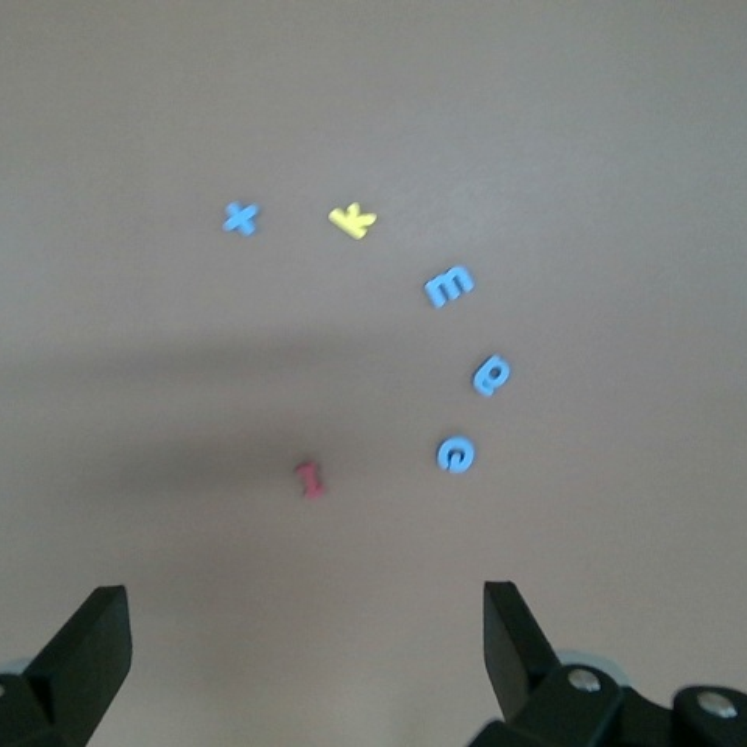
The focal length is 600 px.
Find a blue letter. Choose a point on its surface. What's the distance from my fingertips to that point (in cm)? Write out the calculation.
Where the fingertips would meet: pixel (306, 595), depth: about 16.4 cm
Blue letter: pixel (444, 288), depth: about 52.1 cm
Ahead = object depth - fingertip depth = 52.1 - 16.4 = 35.7 cm
Right of the fingertips: about 9.6 cm
Down from the fingertips: about -13.5 cm
Total distance = sqrt(ahead^2 + right^2 + down^2) = sqrt(35.7^2 + 9.6^2 + (-13.5)^2) = 39.4 cm
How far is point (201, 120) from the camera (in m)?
0.501
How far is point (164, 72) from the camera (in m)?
0.495
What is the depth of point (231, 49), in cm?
49.1
